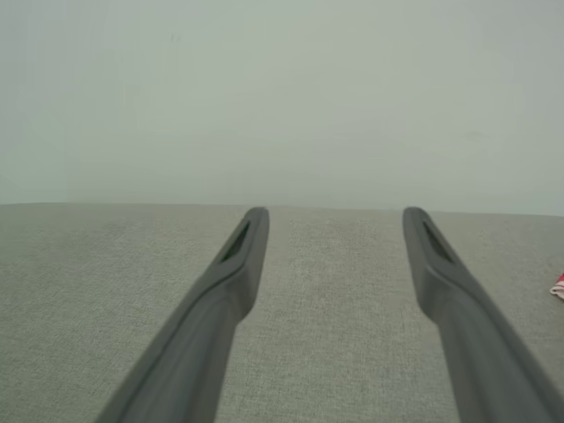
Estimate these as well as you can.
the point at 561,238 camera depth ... 36.8 centimeters.
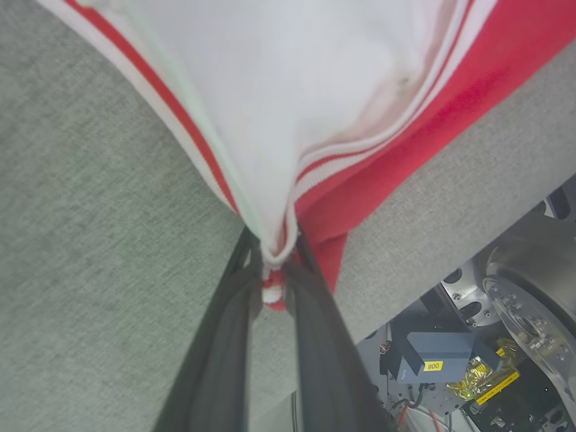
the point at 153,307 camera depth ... 12.1 centimeters.
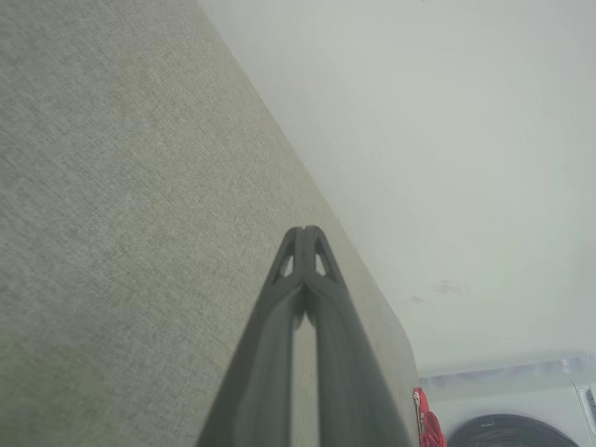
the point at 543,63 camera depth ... 47.7 centimeters.
